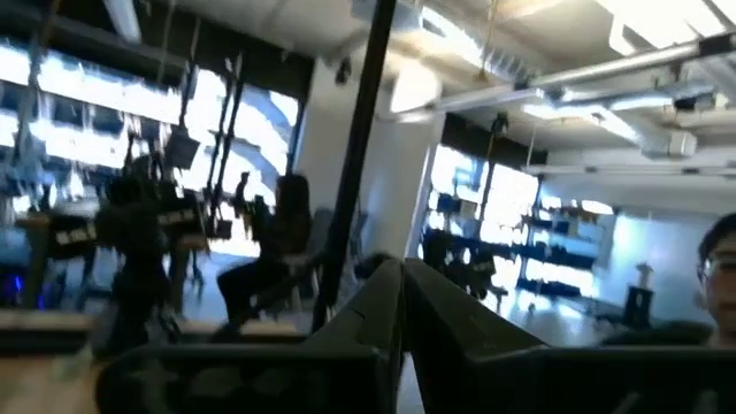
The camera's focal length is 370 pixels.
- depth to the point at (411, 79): 4456 mm.
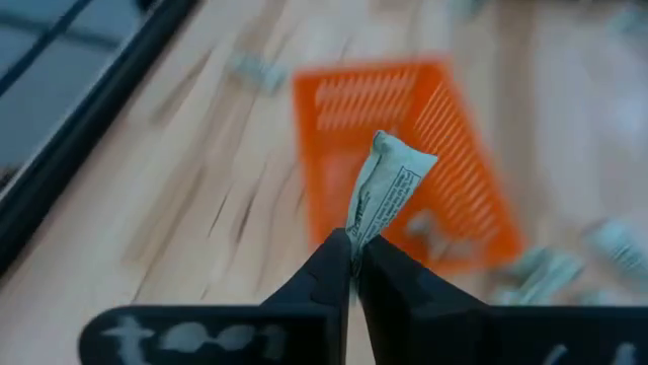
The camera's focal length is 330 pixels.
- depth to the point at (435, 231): 236 mm.
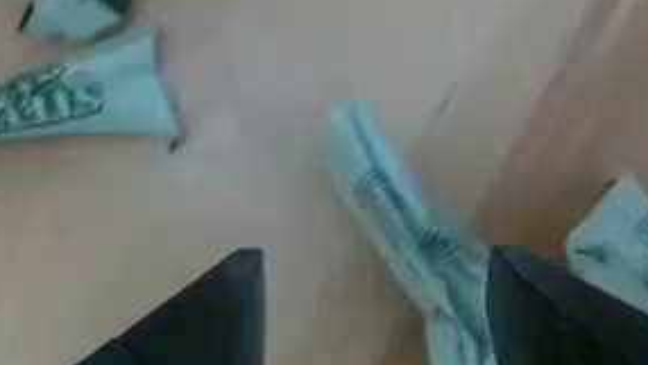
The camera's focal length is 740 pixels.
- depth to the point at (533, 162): 138 mm.
